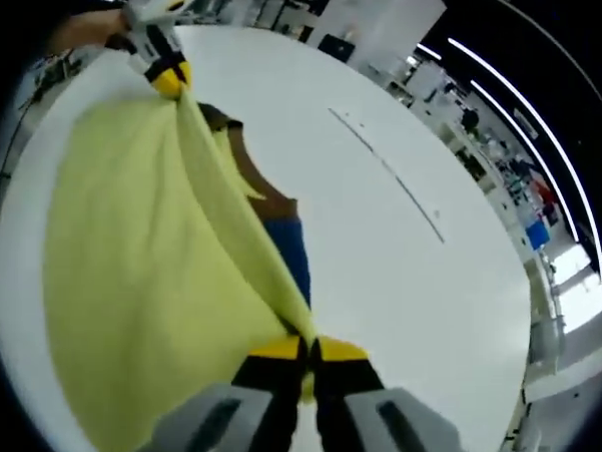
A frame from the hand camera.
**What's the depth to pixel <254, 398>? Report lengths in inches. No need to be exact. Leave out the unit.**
2

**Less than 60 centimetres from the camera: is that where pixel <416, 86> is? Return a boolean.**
False

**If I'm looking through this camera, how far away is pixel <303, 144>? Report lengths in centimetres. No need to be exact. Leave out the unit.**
23

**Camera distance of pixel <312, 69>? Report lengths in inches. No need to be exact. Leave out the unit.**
19

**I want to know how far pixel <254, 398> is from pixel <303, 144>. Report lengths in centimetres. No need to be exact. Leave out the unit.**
24

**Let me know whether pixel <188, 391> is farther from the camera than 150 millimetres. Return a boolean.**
False

